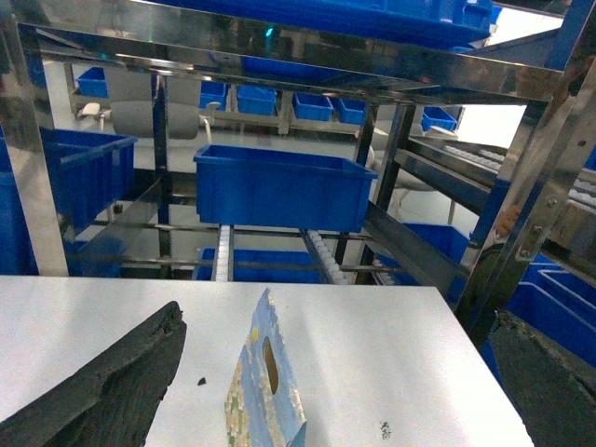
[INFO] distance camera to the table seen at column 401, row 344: 49.3 centimeters
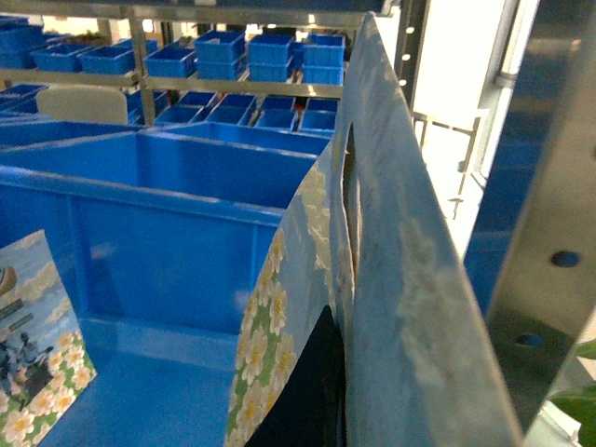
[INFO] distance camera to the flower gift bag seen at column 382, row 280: 7.2 centimeters
